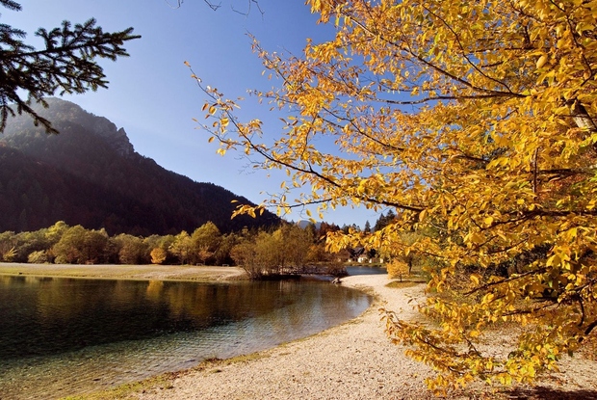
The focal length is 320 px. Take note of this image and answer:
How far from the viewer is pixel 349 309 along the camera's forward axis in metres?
27.6

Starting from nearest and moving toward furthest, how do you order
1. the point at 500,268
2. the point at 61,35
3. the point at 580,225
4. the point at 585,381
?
the point at 580,225 → the point at 61,35 → the point at 585,381 → the point at 500,268

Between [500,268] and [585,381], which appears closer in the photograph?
[585,381]

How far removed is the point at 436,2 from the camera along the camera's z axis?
8.75ft

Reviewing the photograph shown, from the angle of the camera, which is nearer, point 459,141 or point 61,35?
point 459,141

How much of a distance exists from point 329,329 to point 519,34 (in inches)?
752

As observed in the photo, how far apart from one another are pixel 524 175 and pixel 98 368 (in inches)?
636

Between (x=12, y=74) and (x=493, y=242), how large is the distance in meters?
6.90

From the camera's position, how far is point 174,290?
1566 inches

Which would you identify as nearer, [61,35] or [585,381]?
[61,35]

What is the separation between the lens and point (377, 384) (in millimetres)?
9156

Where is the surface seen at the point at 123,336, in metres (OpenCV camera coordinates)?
(-9.82, 7.68, 18.19)

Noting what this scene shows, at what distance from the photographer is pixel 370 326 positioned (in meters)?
18.9

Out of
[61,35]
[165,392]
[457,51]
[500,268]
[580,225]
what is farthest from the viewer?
[500,268]

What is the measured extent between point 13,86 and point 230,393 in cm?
871

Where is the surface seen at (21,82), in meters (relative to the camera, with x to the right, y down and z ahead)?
(-4.17, -1.77, 4.88)

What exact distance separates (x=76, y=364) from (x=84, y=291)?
27.8 m

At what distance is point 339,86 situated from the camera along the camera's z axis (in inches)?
150

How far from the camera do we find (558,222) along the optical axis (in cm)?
239

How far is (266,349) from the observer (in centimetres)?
1567

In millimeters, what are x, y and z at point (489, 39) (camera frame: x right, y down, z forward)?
(1855, -1561, 3143)

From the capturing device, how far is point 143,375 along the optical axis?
485 inches

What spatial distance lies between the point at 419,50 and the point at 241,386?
10062 mm
